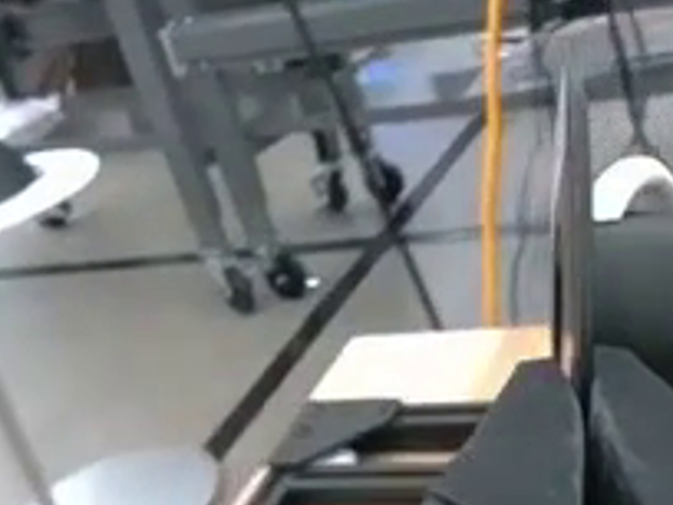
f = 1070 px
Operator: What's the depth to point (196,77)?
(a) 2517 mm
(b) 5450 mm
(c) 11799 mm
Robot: a
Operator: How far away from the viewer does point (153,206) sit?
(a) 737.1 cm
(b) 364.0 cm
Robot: b
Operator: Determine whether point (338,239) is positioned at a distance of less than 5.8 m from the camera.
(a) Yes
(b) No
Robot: a
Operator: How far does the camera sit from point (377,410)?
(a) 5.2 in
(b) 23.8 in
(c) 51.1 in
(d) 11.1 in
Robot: b
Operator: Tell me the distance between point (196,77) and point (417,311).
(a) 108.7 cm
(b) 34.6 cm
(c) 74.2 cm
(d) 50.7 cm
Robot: c
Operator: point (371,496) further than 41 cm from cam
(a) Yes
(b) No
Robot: a
